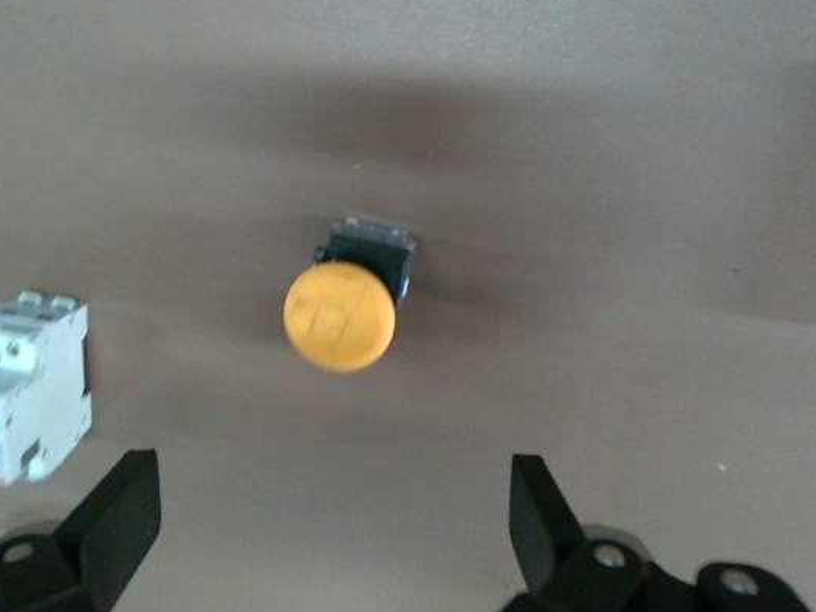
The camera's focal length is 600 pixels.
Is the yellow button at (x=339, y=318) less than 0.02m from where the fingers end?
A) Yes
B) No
B
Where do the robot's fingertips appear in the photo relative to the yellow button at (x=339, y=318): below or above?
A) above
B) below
B
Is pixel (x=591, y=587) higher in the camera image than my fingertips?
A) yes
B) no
B
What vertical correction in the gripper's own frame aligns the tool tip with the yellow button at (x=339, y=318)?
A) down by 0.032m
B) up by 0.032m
B
